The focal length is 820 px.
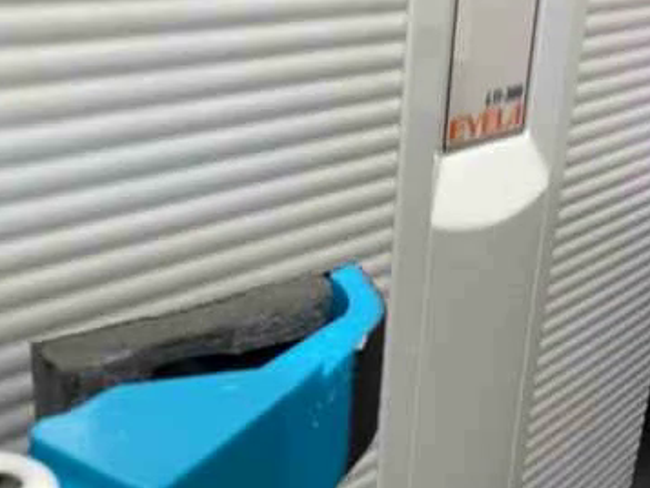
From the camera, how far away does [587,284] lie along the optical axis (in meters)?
0.324

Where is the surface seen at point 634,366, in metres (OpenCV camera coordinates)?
(0.135, 0.053, 0.384)

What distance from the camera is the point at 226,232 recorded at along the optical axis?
7.35 inches

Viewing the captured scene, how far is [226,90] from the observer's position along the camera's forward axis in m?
0.174

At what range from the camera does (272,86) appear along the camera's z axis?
0.182 m

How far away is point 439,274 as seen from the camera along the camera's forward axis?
24.7cm

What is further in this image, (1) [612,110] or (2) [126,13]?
(1) [612,110]

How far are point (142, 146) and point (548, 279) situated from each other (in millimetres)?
181

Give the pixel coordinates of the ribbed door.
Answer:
(119, 108)

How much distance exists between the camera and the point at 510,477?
321 mm

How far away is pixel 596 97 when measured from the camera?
285 millimetres

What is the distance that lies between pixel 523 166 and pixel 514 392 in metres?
0.086

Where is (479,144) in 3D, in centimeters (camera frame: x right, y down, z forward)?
(4.6, -3.0, 24.8)

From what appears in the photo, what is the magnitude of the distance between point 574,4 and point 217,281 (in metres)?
0.142

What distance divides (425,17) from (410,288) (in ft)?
0.251

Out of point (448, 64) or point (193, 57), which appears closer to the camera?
point (193, 57)

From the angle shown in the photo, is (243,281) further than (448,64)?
No

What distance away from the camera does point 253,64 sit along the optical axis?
177 millimetres
